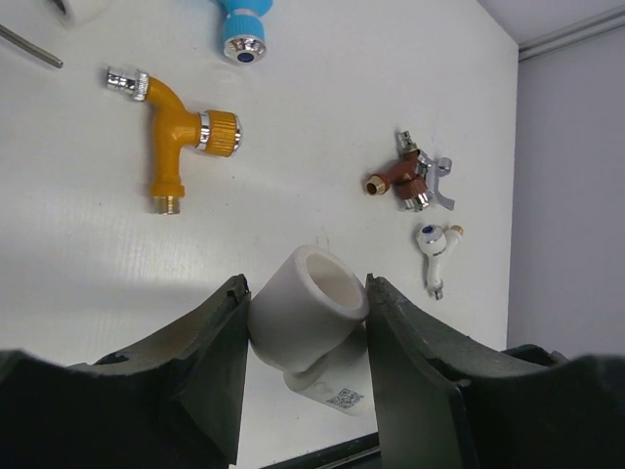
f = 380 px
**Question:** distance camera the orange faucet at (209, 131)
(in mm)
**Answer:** I'd estimate 309 mm.

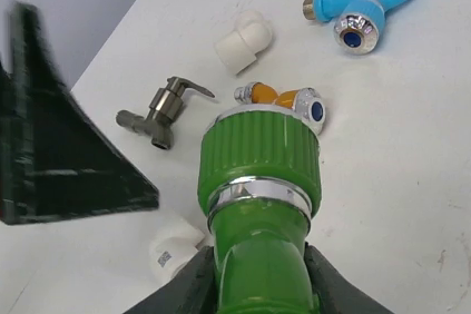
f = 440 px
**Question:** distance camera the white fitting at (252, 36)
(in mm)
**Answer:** I'd estimate 425 mm.

